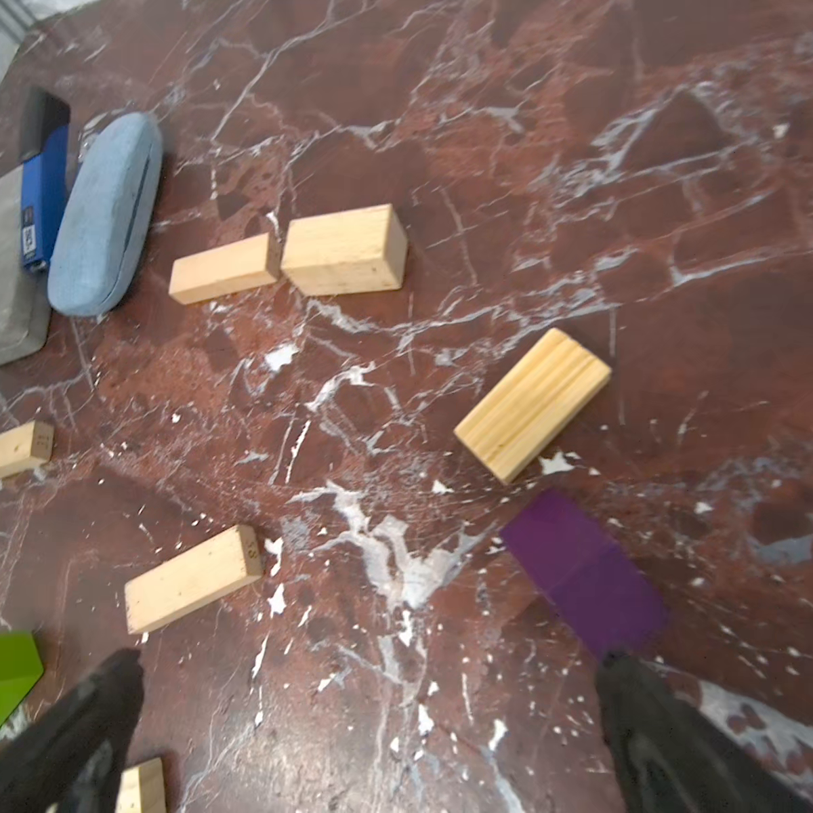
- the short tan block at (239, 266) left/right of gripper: left
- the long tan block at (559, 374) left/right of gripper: right
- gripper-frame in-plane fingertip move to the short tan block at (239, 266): left 7.3 cm; up 3.4 cm
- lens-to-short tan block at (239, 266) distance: 28.2 cm
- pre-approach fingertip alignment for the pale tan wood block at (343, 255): left 0.8 cm; up 4.8 cm
